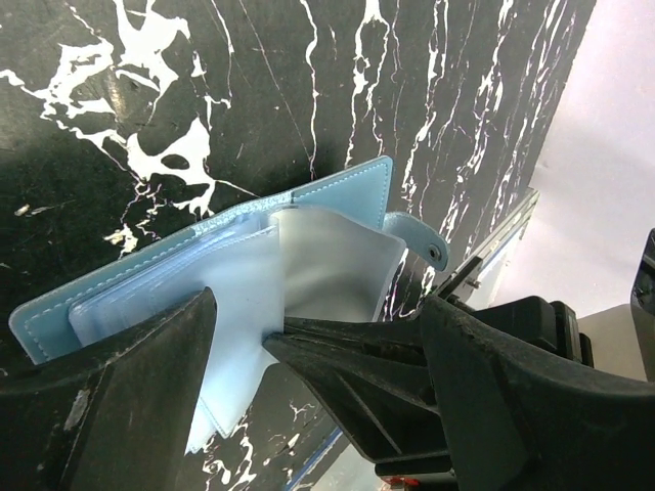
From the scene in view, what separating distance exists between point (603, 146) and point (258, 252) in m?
0.537

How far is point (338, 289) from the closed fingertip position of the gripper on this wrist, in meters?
0.051

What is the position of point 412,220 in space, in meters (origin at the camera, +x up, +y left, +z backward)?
(0.015, -0.049, -0.214)

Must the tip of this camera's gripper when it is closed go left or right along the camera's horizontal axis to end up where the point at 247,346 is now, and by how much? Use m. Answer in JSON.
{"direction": "left", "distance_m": 0.031}

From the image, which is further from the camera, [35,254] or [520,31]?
[520,31]

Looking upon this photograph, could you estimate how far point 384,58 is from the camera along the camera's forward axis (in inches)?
7.22

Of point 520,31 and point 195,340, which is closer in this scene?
point 195,340

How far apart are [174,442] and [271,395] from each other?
13.6cm

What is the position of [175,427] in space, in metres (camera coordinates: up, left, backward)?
(-0.050, 0.040, -0.111)

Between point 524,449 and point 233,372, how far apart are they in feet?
0.436

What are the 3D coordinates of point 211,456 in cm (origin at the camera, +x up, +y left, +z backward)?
(-11.5, 6.0, -22.0)

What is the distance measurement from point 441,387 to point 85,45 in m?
0.132

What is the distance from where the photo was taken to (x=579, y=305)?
2.087ft

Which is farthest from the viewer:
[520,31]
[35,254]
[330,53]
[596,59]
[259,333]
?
[596,59]

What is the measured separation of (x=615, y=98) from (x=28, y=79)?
58.4cm

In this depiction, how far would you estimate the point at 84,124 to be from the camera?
101mm

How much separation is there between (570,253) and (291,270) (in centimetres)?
58.2

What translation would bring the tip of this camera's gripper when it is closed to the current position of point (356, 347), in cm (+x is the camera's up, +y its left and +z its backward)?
(-2.5, -1.8, -2.8)

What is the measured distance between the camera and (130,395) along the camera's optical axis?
86mm

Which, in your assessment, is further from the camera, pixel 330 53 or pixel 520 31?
pixel 520 31

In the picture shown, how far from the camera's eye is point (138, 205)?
0.122 metres

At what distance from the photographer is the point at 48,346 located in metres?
0.114

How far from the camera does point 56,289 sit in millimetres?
112

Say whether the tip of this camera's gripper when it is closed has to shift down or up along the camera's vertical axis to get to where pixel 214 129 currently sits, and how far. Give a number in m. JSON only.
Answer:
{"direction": "up", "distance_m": 0.058}

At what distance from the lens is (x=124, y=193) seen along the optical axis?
4.60 inches

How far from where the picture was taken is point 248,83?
0.437ft

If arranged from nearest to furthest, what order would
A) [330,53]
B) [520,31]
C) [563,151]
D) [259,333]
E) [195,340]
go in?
[195,340] < [330,53] < [259,333] < [520,31] < [563,151]
